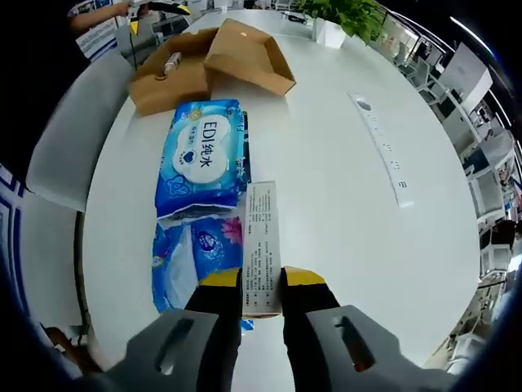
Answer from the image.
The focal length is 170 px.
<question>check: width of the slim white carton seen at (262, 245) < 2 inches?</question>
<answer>yes</answer>
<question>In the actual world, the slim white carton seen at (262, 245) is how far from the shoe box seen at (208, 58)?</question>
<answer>10.2 inches</answer>
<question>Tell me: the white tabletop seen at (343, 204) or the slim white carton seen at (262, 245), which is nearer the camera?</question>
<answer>the slim white carton</answer>
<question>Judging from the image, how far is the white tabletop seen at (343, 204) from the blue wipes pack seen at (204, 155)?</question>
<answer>7.8 inches</answer>
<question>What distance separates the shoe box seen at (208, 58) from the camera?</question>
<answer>7.5 inches</answer>
